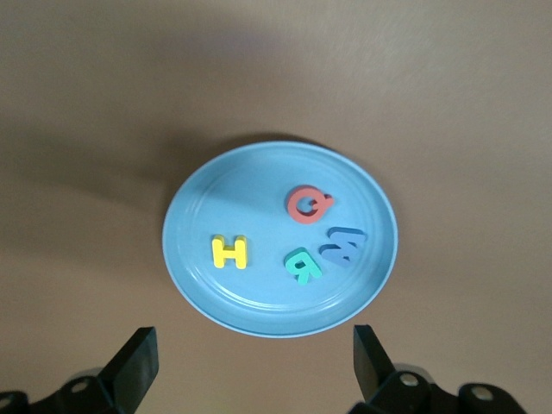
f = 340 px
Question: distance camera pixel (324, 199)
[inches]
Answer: 10.9in

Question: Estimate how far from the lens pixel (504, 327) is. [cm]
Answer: 35.8cm

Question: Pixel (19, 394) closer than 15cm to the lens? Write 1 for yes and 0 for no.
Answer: 1

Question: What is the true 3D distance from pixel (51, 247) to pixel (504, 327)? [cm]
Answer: 46.8cm

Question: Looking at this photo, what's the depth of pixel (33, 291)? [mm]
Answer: 332mm

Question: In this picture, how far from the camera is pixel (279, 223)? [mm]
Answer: 293mm

